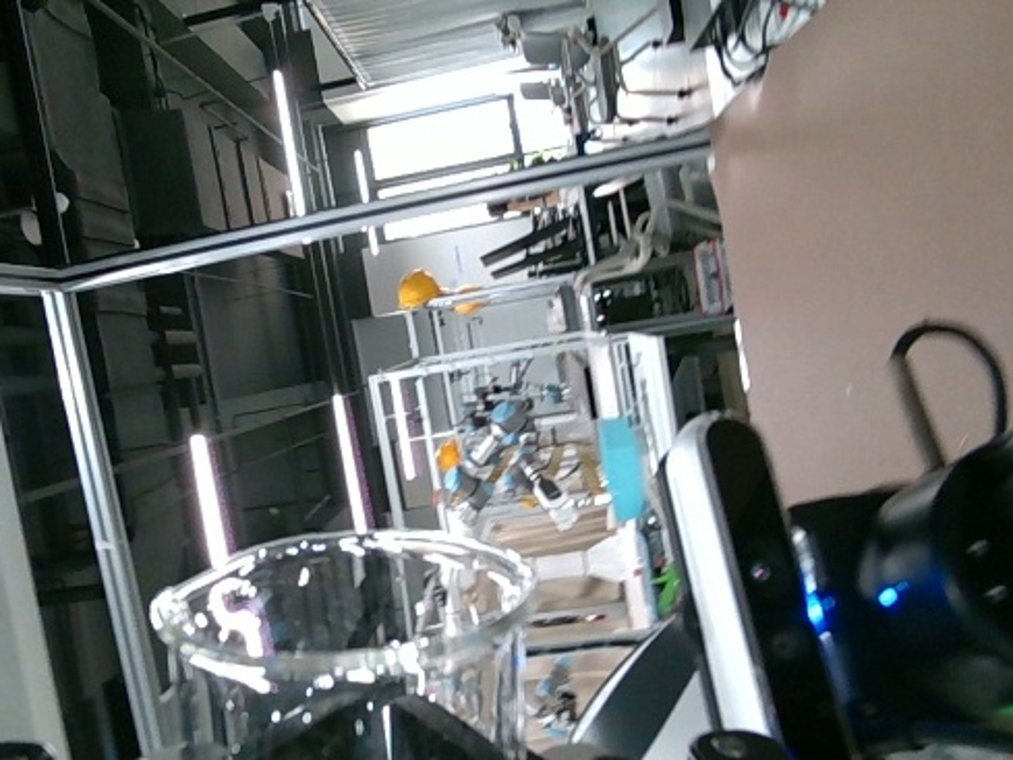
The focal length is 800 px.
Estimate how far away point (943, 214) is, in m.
0.623
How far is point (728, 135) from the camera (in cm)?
116.7
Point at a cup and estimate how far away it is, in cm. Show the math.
Position in the image: (349, 665)
Edge pixels: (183, 713), (525, 713)
Span in the image = 525 - 183 = 342 px
Actual span ~ 4.4 cm
Distance from the camera = focal length * actual span / span in the image = 800 * 4.4 / 342 = 10.3 cm
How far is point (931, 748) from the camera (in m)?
0.209
